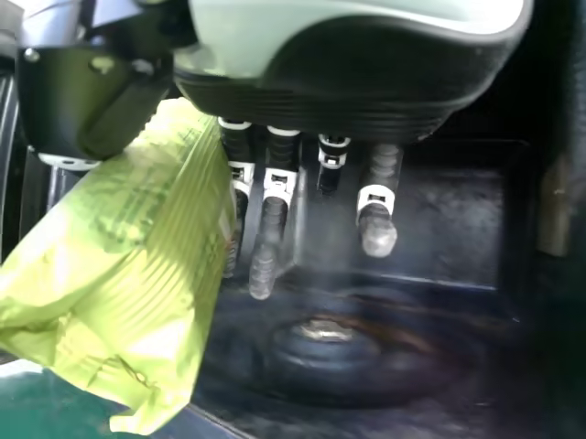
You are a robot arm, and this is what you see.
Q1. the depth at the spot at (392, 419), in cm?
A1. 12.9 centimetres.

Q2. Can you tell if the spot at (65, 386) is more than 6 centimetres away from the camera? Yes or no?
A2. Yes.

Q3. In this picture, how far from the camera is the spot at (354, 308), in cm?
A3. 35.6 centimetres.

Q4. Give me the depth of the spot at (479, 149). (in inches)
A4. 13.5 inches.

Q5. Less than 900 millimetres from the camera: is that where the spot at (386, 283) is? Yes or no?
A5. Yes.

